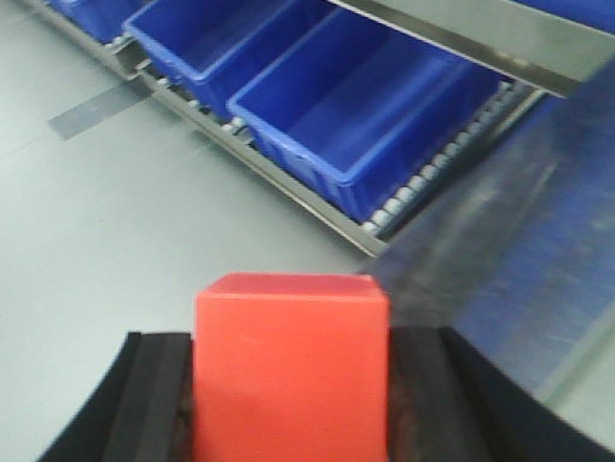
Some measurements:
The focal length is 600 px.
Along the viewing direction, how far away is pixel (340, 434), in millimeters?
110 mm

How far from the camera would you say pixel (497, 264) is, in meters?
0.353 m

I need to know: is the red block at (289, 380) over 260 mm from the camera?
no

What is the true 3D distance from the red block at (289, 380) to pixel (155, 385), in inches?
0.9 in

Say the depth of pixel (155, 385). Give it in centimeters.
10.0 cm

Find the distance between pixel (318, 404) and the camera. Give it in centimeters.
10.8 cm

